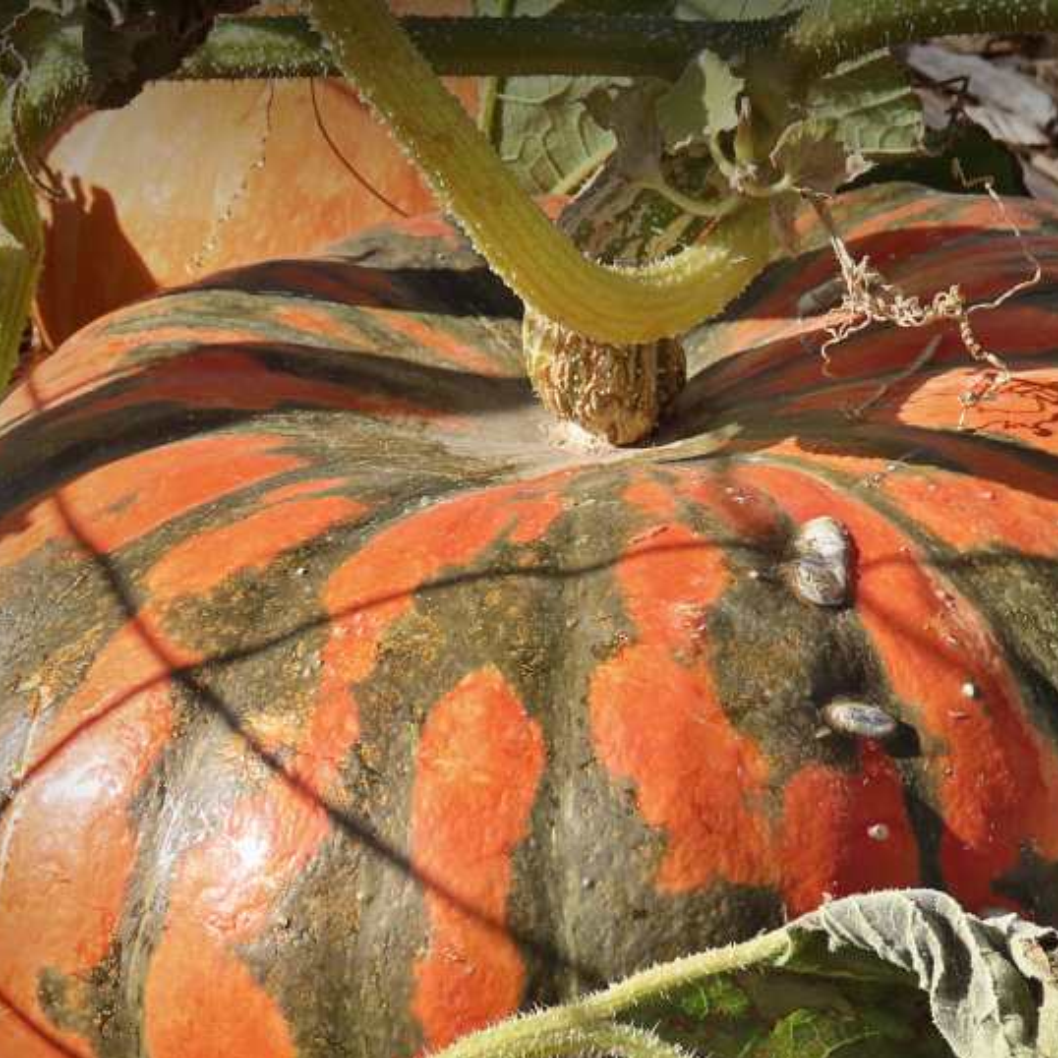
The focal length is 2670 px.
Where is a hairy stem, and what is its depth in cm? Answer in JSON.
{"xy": [488, 44], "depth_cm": 59.2}
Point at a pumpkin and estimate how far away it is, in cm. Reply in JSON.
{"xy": [571, 730], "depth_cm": 50.7}
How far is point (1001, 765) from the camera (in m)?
0.512
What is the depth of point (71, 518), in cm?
56.4
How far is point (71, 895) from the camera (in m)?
0.517
